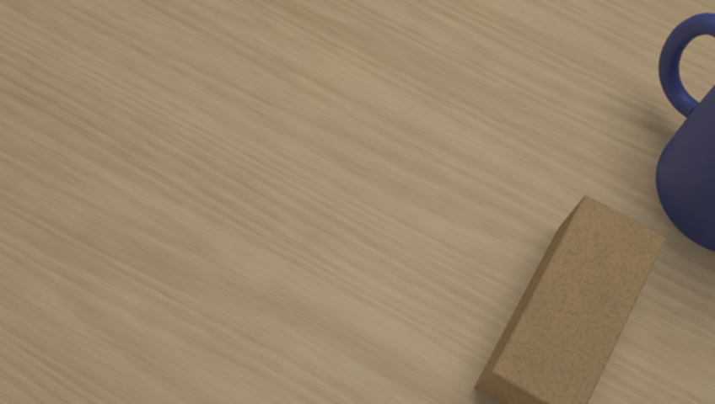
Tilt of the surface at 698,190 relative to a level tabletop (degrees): 88
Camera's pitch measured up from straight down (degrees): 21
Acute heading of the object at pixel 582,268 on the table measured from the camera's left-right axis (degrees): 60
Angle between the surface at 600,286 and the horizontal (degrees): 0
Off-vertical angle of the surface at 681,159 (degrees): 2
